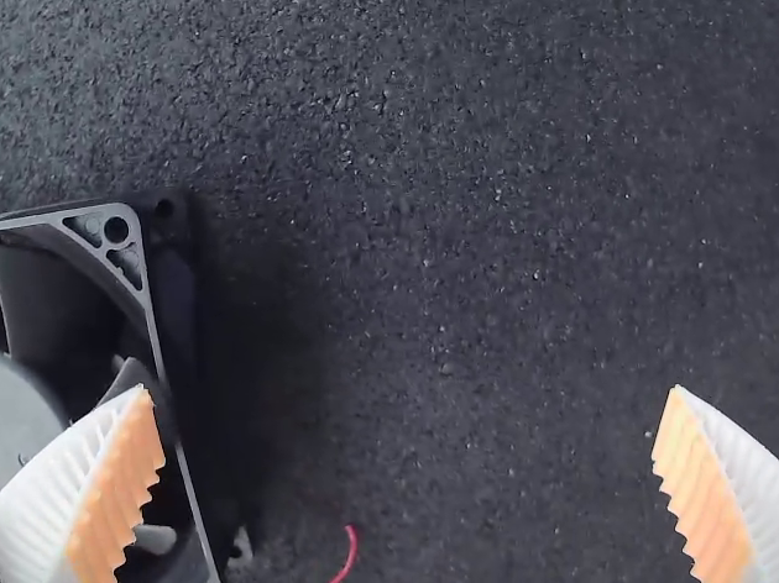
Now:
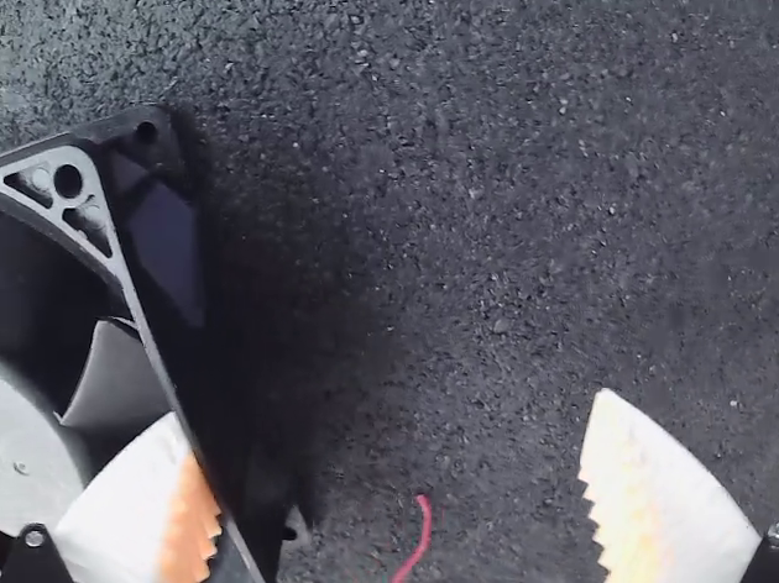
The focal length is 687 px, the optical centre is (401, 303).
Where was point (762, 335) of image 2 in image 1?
[667, 376]
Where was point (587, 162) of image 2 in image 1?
[516, 238]
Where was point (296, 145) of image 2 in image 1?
[292, 222]
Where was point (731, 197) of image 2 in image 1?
[635, 262]
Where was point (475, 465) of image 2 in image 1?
[426, 487]
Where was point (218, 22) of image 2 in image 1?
[238, 122]
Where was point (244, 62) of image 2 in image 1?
[256, 155]
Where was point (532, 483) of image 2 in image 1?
[476, 504]
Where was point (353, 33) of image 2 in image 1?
[341, 137]
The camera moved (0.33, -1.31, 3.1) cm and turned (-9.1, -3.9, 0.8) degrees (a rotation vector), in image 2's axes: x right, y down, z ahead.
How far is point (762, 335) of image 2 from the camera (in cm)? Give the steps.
Match in image 1: (667, 376)
Lens distortion: too large to triangulate
Estimated depth: about 11.4 cm
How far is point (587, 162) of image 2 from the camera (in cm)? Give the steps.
Match in image 1: (516, 238)
Lens distortion: too large to triangulate
Estimated depth: about 10.3 cm
